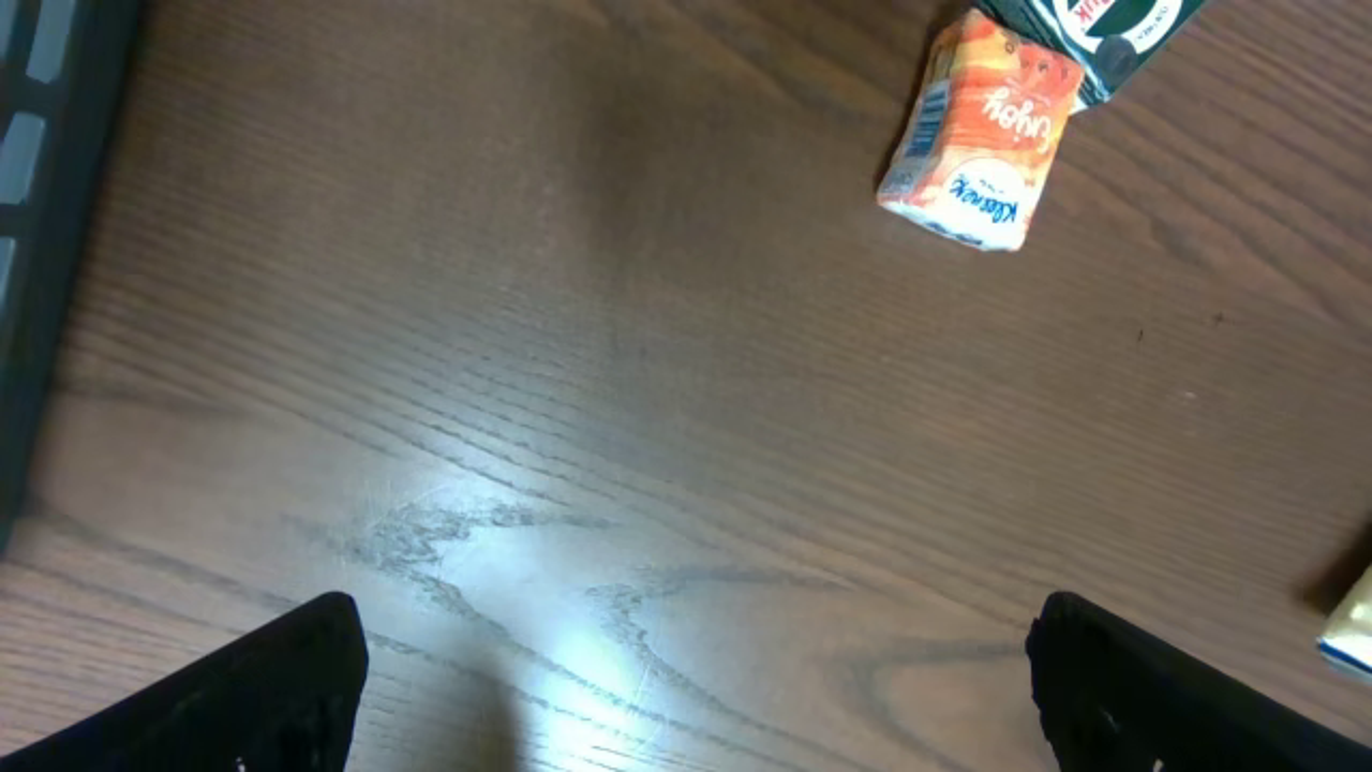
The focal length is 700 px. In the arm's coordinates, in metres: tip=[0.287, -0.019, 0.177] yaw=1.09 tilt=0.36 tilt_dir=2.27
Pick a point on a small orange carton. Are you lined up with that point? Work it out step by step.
Small orange carton: pixel (965, 181)
Where the gripper would land: (620, 416)
Offset right in the image ≈ 0.124 m
Offset up in the image ≈ 0.089 m
Image right, in the arm's axes = (cos(yaw), sin(yaw)) = (cos(1.09), sin(1.09)) = (0.462, 0.887)
Image up, in the arm's axes = (-sin(yaw), cos(yaw)) = (-0.887, 0.462)
Move = offset right × image right + offset up × image up = 0.124 × (0.462, 0.887) + 0.089 × (-0.887, 0.462) = (-0.022, 0.151) m
New position = tip + move = (0.287, -0.019) + (-0.022, 0.151) = (0.265, 0.132) m
Distance to move = √((-0.022)² + 0.151²) = 0.153 m
Lined up (within 0.02 m)? 0.153 ≥ 0.02, so no
